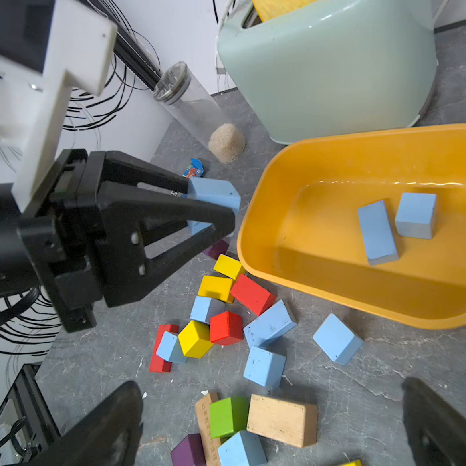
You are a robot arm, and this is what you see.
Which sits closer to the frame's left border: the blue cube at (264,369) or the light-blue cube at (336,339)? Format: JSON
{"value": "the blue cube"}
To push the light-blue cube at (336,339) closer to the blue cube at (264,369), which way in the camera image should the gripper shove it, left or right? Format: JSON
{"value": "left"}
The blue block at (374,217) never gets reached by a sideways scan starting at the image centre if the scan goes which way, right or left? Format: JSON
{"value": "left"}
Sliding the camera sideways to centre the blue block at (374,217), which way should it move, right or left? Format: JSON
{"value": "right"}
